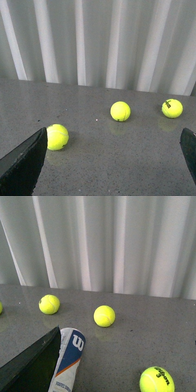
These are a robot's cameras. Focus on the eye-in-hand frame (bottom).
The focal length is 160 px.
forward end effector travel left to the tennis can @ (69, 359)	0.150 m
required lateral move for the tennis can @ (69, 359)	left
